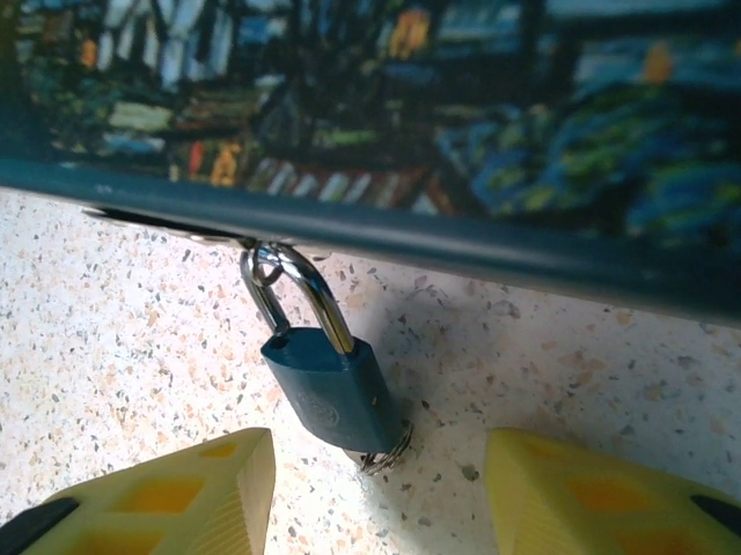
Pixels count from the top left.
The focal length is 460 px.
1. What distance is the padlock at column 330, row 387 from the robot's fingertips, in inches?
The padlock at column 330, row 387 is 0.7 inches away.
